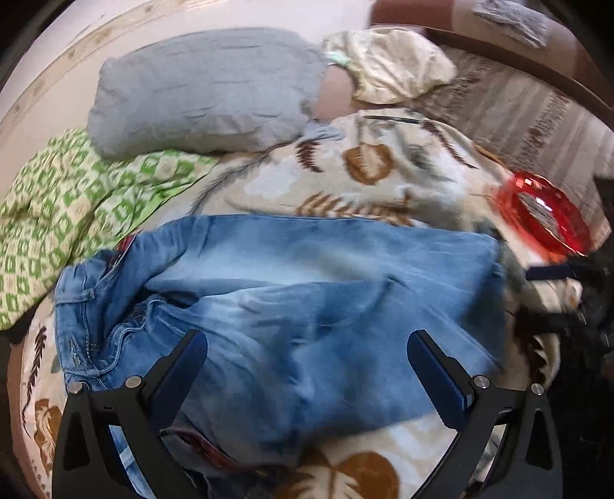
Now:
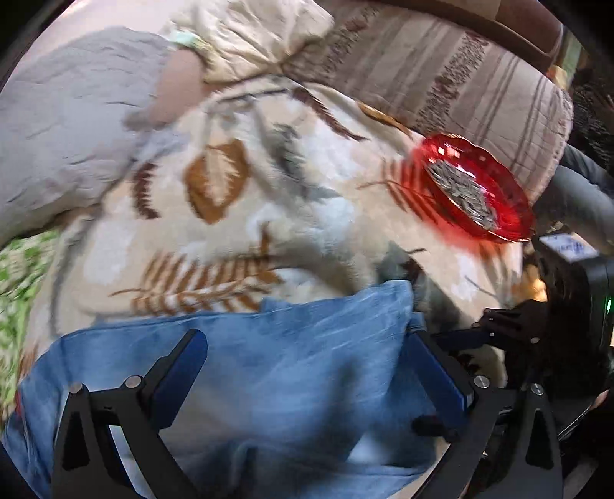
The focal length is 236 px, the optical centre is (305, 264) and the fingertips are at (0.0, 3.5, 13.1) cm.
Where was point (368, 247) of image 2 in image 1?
[472, 211]
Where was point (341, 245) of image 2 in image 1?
[456, 204]
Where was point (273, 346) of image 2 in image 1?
[407, 240]
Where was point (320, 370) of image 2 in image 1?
[434, 261]
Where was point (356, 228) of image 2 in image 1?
[466, 199]
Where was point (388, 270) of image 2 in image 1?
[483, 229]
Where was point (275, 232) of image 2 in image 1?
[413, 193]
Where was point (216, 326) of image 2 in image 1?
[371, 223]
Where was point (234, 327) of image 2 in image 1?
[383, 227]
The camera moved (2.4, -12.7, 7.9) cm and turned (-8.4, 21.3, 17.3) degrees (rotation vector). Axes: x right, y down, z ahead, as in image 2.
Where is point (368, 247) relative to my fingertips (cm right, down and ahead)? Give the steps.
Match in image 1: (472, 211)
Lens distortion: too large to triangulate
Depth ≈ 18.1 cm
Right of the camera = (x − centre x) × depth / focal length = (368 − 305) × 18.1 / 236 = 4.8 cm
Down from the camera = (y − centre y) × depth / focal length = (247 − 264) × 18.1 / 236 = -1.3 cm
Offset = (right, down, depth) − fingertips = (4.8, -1.3, 18.1) − (0.0, 3.5, 13.1) = (4.8, -4.8, 5.0) cm
If I closed now, would that point be between the fingertips? no
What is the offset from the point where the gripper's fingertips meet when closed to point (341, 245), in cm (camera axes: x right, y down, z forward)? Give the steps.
Match in image 1: (456, 204)
Lens distortion: too large to triangulate
Depth ≈ 17.9 cm
Right of the camera = (x − centre x) × depth / focal length = (341 − 305) × 17.9 / 236 = 2.7 cm
Down from the camera = (y − centre y) × depth / focal length = (245 − 264) × 17.9 / 236 = -1.4 cm
Offset = (right, down, depth) − fingertips = (2.7, -1.4, 17.9) − (0.0, 3.5, 13.1) = (2.7, -4.9, 4.8) cm
If I closed now, would that point be between the fingertips? no
